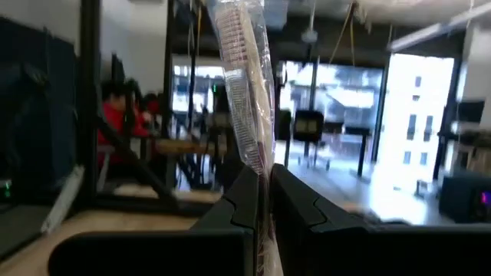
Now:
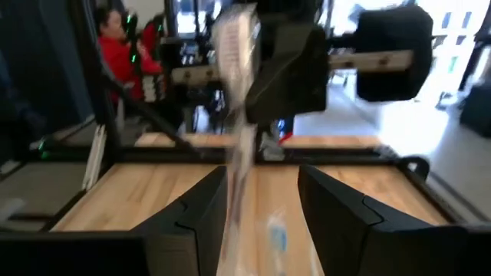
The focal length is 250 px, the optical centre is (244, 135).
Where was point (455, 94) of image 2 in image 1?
[430, 184]
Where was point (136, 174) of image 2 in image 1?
[106, 221]
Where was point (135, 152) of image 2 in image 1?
[110, 200]
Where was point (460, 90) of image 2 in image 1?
[434, 180]
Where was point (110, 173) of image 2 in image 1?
[78, 217]
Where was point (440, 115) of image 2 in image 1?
[419, 203]
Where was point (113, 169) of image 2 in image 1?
[83, 214]
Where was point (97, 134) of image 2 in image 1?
[74, 175]
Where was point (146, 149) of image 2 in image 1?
[123, 197]
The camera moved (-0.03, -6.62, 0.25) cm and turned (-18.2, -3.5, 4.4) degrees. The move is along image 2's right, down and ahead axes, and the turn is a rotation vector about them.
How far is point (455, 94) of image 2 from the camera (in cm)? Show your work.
Match in image 1: (430, 184)
Lens distortion: small
Without the rotation = (430, 184) rotated by (18.2, 3.5, -4.4) degrees = (455, 89)
Shift in y = 89 - 94 = -5 px, too small to triangulate
Depth by eye ≈ 328.4 cm
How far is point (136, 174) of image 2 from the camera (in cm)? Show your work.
Match in image 1: (106, 221)
Lens distortion: small
Without the rotation = (106, 221) rotated by (18.2, 3.5, -4.4) degrees = (136, 146)
Shift in y = 146 - 174 = -28 px
Pixels from centre = 146 - 135 = 11 px
Depth = (focal length · move down - pixels from centre · move ahead) / shift = (250 · (-6.62) - 11 · 0.25) / (-28) = (-1655 - 2.75) / (-28) = -1657.75 / (-28) = 59.2 cm
